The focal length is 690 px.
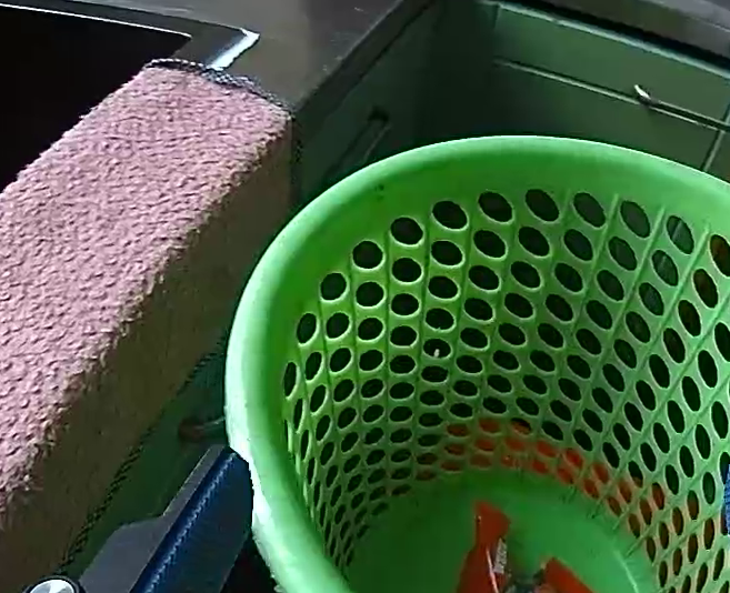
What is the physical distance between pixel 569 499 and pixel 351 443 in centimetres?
17.8

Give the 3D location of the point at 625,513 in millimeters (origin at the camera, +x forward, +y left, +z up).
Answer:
(398, -161, -140)

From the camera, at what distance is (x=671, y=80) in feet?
2.015

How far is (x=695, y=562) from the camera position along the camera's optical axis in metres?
0.338

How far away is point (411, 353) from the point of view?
1.109 ft

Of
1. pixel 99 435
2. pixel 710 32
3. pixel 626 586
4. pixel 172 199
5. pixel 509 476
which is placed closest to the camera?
pixel 99 435

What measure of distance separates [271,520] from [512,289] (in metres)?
0.209

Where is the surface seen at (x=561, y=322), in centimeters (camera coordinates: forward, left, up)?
(35.1, -10.3, -1.4)

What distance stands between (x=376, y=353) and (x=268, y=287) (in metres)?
0.112

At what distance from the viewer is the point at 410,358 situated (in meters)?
0.343

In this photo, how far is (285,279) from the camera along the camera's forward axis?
8.80 inches

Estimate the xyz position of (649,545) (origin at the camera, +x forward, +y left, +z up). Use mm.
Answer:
(385, -173, -160)

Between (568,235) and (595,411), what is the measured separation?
0.126 m

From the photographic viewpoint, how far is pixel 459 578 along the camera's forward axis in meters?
0.378

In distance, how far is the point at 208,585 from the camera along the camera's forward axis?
99 millimetres

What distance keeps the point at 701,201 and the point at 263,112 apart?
0.727ft

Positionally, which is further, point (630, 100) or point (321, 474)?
point (630, 100)

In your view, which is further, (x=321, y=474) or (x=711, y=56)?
(x=711, y=56)

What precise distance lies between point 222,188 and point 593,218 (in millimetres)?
173

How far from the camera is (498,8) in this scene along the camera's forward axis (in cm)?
63.0

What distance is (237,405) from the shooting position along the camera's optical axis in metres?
0.185

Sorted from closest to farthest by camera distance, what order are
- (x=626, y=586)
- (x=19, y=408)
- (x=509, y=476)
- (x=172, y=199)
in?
(x=19, y=408)
(x=172, y=199)
(x=626, y=586)
(x=509, y=476)

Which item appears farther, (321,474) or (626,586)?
(626,586)
